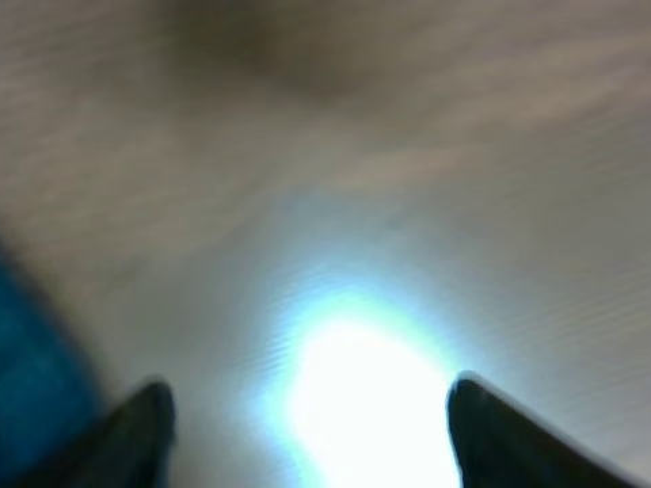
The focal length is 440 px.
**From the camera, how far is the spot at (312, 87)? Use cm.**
Approximately 18.5cm.

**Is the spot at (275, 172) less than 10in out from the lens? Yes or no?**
yes

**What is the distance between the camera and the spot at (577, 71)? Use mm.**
I'd estimate 193mm.

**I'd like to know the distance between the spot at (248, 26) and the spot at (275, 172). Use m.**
About 0.060m apart.

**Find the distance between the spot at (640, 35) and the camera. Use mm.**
192mm or so.

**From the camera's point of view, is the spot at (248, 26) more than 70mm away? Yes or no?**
yes

